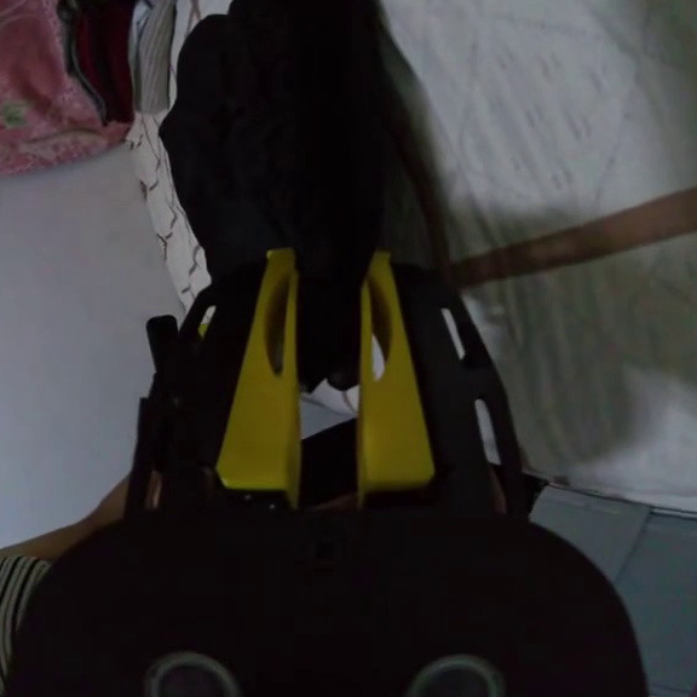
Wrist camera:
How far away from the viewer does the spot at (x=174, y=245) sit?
The spot at (x=174, y=245) sits about 909mm away.
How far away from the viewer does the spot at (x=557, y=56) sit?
The spot at (x=557, y=56) sits about 66mm away.
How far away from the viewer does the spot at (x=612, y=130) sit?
The spot at (x=612, y=130) sits about 67mm away.
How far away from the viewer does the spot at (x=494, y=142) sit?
The spot at (x=494, y=142) sits about 101mm away.
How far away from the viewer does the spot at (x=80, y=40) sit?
The spot at (x=80, y=40) sits about 234mm away.
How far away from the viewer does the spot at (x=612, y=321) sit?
The spot at (x=612, y=321) sits about 95mm away.
